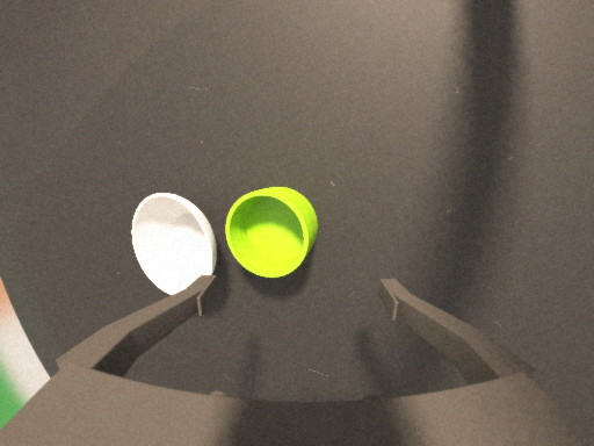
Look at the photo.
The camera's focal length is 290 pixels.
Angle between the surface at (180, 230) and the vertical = 90 deg
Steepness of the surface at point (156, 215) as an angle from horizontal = 55 deg
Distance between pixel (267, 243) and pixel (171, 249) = 104 millimeters
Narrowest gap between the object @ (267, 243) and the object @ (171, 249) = 12 millimeters
